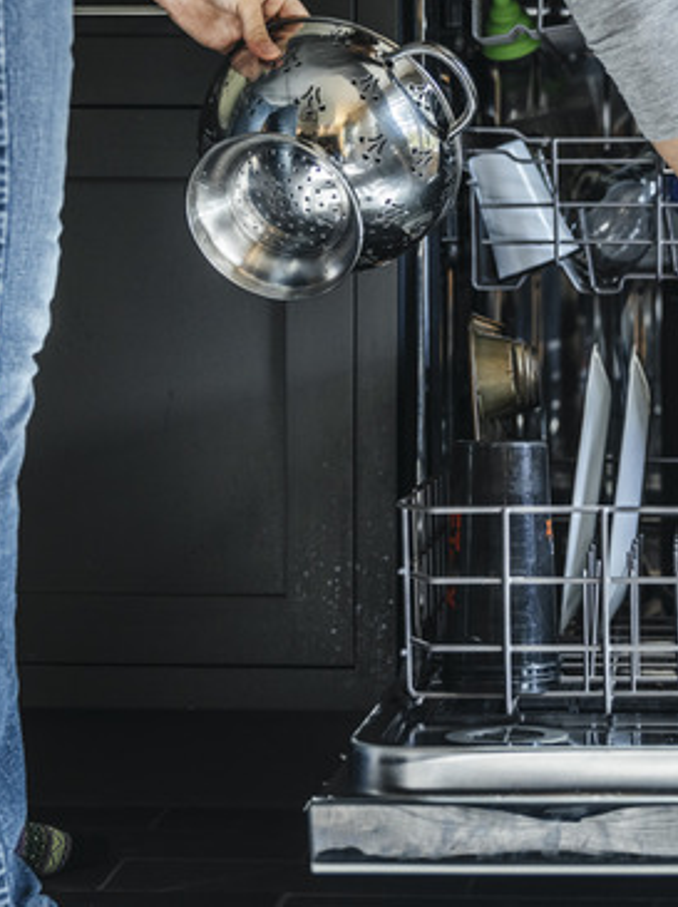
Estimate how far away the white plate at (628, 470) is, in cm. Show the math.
Endpoints: (639, 355), (611, 619)
Actual size ≈ 22.5 cm
Size in the image = √((639 - 611)² + (619 - 355)²) = 265 px
Focal length ≈ 1560 px
Distance from the camera = focal length × actual size / size in the image = 1560 × 22.5 / 265 = 132.5 cm
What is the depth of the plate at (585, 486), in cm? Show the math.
Endpoints: (602, 349), (567, 625)
Actual size ≈ 23.0 cm
Size in the image = √((602 - 567)² + (625 - 349)²) = 278 px
Distance from the camera = focal length × actual size / size in the image = 1560 × 23.0 / 278 = 129.1 cm
